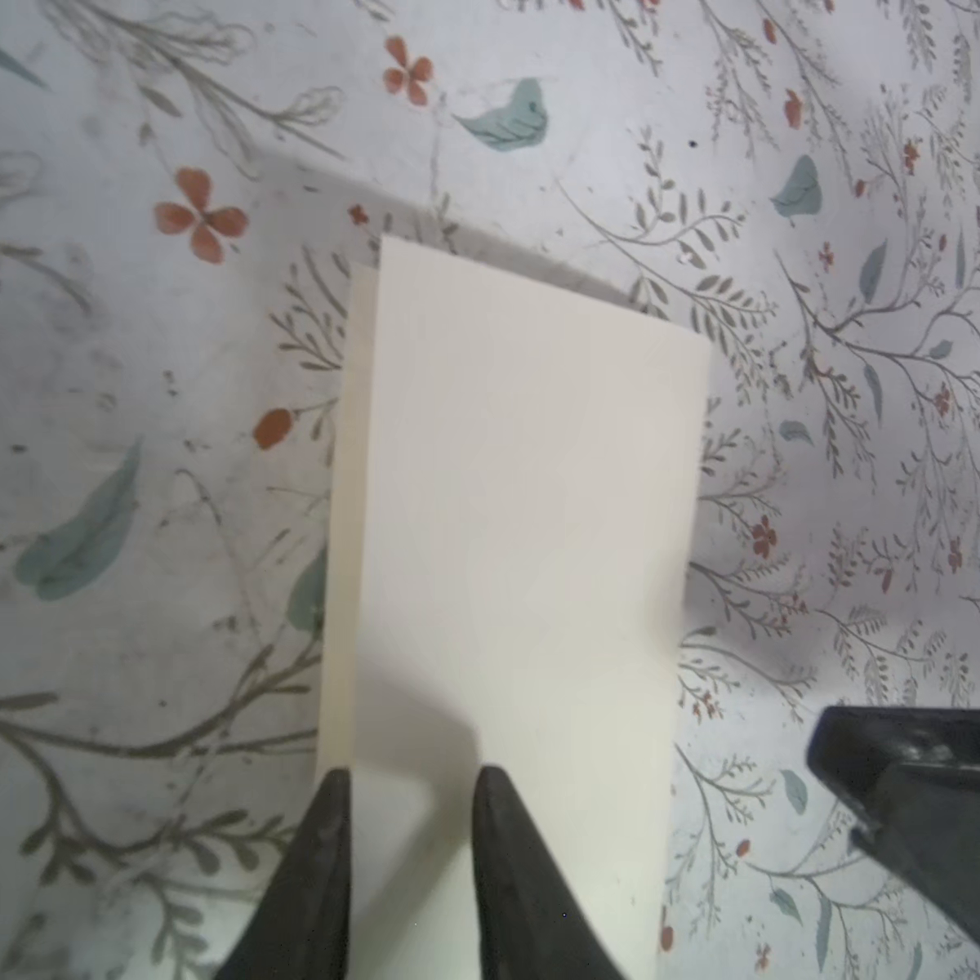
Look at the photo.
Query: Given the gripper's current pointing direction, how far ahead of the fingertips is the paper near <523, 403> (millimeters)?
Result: About 40 mm, forward only.
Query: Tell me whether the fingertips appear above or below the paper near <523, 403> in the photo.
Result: The fingertips appear below the paper near <523, 403> in the photo.
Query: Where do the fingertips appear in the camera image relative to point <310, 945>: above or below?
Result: The fingertips appear above point <310, 945> in the camera image.
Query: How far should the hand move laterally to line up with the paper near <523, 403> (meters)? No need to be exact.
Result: I'd say 0.02 m to the right.
